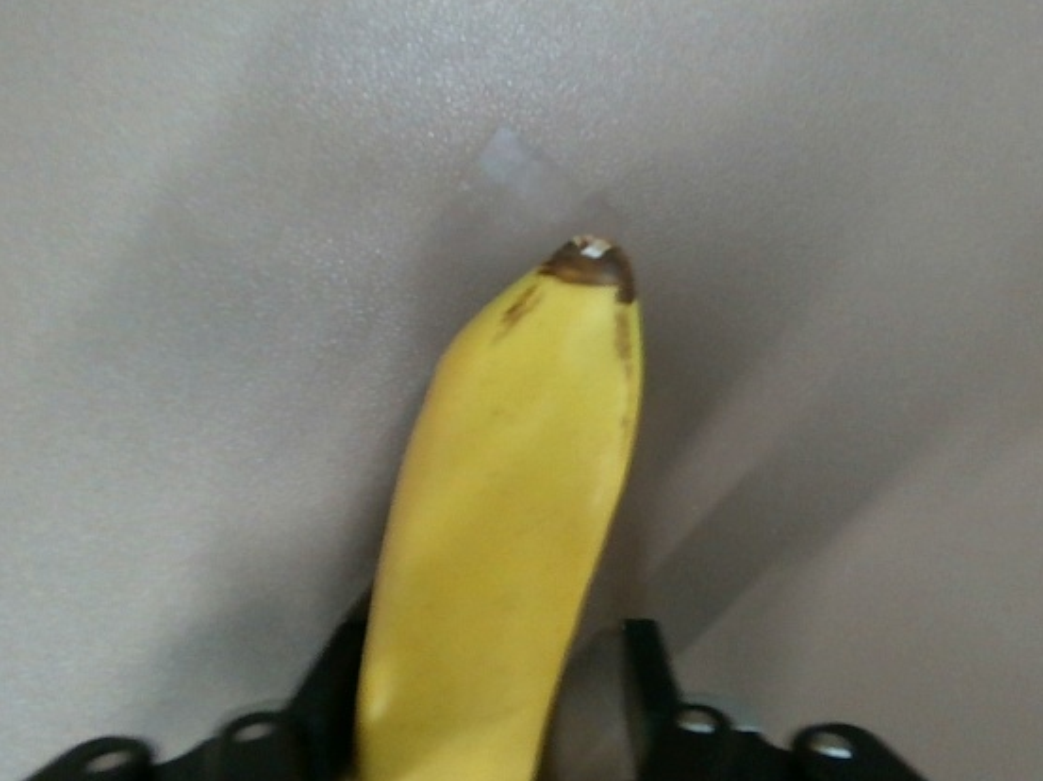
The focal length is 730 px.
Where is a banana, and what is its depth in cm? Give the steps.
Location: (513, 468)
Opposite edges: (391, 507), (595, 563)
Apparent size = √((595 - 391)² + (563 - 507)²) = 212 px
Real size ≈ 3.5 cm
Distance = focal length · real size / apparent size = 730 · 3.5 / 212 = 12.1 cm
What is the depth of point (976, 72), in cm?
12.8
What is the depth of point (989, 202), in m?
0.134
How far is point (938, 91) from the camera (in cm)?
12.9
